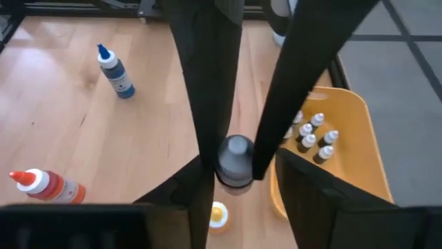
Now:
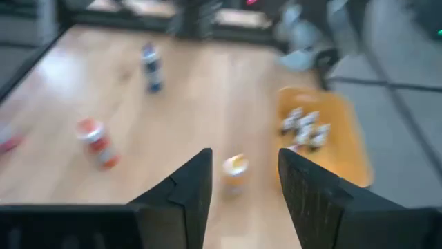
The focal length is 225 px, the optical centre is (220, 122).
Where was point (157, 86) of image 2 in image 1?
[128, 90]
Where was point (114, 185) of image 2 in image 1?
hidden
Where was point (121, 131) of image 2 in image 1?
[88, 154]
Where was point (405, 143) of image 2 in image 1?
[425, 106]
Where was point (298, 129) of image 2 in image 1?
[300, 136]
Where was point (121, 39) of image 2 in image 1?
[84, 30]
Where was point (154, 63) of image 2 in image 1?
[117, 67]
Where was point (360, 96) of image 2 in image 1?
[376, 56]
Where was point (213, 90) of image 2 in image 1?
hidden
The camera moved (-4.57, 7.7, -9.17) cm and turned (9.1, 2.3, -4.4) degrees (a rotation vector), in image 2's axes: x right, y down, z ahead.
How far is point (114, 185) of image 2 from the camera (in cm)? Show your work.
In image 1: hidden, so can't triangulate
Estimated depth ≈ 38.1 cm
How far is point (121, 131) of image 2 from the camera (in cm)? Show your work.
In image 1: (88, 154)
Lens distortion: small
With the camera's turn undone = (88, 154) rotated by (-9.1, -2.3, 4.4) degrees = (67, 182)
Parallax in x = 67 - 121 = -54 px
Pixels from centre = 67 - 220 = -153 px
Depth = (focal length * move right - pixels from centre * move ahead) / parallax = (225 * (-4.57) - (-153) * (-9.17)) / (-54) = (-1028.25 - 1403.01) / (-54) = -2431.26 / (-54) = 45.0 cm
